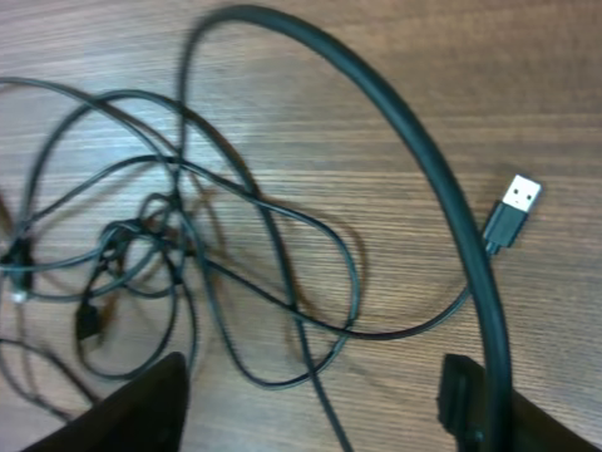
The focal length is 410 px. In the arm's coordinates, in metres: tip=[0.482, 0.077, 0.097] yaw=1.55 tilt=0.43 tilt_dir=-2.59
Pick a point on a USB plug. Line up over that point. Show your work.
USB plug: pixel (509, 211)
Where the gripper would land: (374, 284)
Offset right in the image ≈ 0.057 m
Offset up in the image ≈ 0.036 m
Image right, in the arm's axes = (cos(yaw), sin(yaw)) = (cos(1.55), sin(1.55)) = (0.021, 1.000)
Image up, in the arm's axes = (-sin(yaw), cos(yaw)) = (-1.000, 0.021)
Move = offset right × image right + offset up × image up = 0.057 × (0.021, 1.000) + 0.036 × (-1.000, 0.021) = (-0.035, 0.058) m
Goal = tip + move = (0.482, 0.077) + (-0.035, 0.058) = (0.447, 0.135) m
Length of the move = √((-0.035)² + 0.058²) = 0.068 m
Lined up to begin with (within 0.02 m)? 0.068 ≥ 0.02, so no
